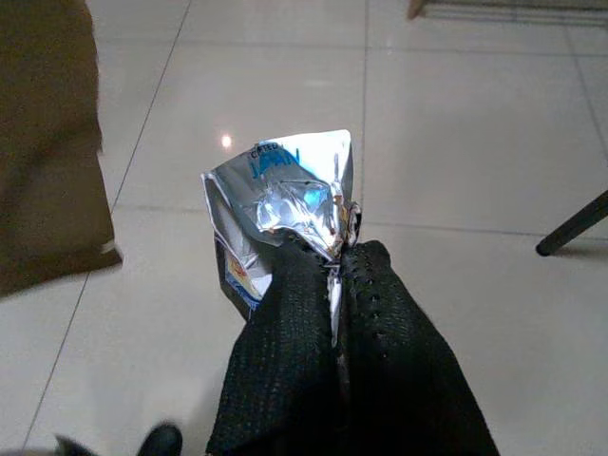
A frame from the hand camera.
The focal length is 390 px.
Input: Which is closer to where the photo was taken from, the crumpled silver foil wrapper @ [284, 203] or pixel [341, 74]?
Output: The crumpled silver foil wrapper @ [284, 203].
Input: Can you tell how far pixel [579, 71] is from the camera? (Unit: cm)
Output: 91cm.
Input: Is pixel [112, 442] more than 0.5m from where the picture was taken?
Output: Yes.
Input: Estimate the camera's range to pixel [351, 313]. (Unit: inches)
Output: 3in.
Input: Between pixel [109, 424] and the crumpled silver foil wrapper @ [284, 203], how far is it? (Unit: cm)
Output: 70cm.
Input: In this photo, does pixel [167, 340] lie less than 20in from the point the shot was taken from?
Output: No.
